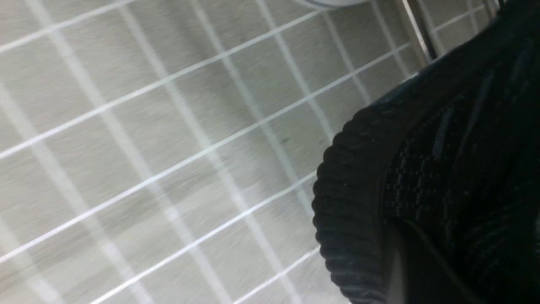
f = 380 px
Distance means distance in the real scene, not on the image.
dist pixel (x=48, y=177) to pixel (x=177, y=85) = 3.5 inches.
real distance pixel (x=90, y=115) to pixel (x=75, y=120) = 0.3 inches.
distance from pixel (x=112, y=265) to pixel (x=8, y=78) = 4.6 inches.
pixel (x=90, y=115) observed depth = 8.6 inches.
